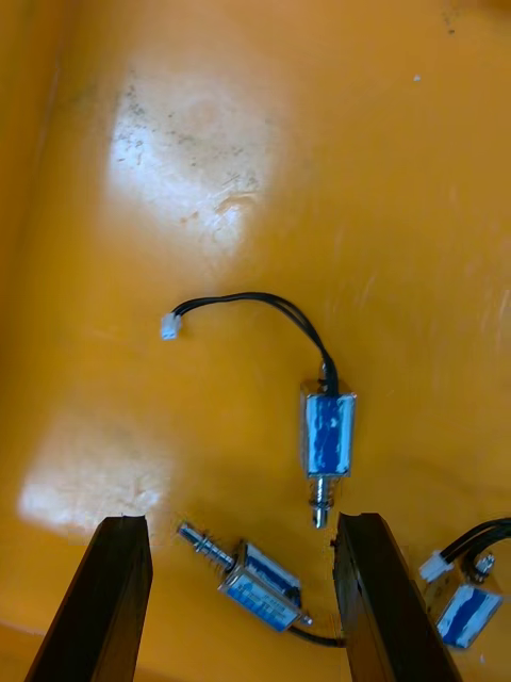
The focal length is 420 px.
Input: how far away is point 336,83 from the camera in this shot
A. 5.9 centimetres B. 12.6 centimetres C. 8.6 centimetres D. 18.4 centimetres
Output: B.
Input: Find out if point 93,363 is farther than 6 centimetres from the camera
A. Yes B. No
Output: A.
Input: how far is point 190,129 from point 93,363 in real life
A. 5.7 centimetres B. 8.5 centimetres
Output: B.
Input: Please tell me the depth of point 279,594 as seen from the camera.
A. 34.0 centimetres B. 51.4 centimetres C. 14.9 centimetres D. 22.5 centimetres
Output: C.
